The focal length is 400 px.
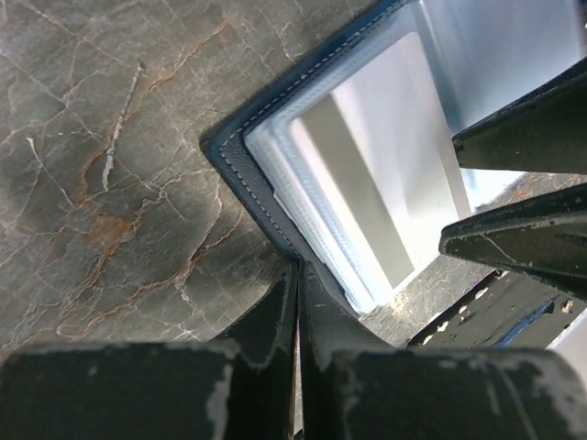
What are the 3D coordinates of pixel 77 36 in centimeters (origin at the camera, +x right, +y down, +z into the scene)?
(-5.1, -4.4, 9.5)

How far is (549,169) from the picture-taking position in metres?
0.144

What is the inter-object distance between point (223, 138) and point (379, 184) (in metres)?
0.056

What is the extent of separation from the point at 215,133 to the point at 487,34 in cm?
11.3

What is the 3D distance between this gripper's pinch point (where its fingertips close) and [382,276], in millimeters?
36

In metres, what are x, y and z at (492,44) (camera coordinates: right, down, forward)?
(0.078, -0.069, 0.153)

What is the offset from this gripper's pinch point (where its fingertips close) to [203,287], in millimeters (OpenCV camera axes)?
(-32, 4, -13)

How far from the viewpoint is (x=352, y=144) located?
0.129 meters

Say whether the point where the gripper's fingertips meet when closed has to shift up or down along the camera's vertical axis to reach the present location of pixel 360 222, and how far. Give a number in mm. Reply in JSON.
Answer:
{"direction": "up", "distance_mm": 18}

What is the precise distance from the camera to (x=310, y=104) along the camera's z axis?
117 millimetres

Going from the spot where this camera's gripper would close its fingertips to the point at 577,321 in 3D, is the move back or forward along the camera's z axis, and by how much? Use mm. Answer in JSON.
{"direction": "forward", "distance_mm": 178}

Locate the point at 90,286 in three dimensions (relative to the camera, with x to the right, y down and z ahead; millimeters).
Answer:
(-59, 19, 117)

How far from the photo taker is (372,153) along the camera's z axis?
5.27 inches

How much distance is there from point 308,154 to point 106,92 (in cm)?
5.8

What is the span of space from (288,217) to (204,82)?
52 millimetres

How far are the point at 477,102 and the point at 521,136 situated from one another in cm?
2.9

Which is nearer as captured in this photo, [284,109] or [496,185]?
[284,109]

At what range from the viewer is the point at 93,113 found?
102 mm

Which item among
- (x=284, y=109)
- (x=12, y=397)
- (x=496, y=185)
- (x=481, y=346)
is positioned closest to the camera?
(x=12, y=397)

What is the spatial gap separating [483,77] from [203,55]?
4.39 inches

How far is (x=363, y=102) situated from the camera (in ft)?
0.410

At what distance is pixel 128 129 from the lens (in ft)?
0.353

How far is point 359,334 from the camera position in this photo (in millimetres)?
82

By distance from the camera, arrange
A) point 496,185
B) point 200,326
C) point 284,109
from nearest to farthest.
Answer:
point 284,109 → point 200,326 → point 496,185

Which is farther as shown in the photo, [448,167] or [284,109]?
[448,167]

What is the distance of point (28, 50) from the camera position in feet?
0.300

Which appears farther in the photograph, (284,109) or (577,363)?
(577,363)
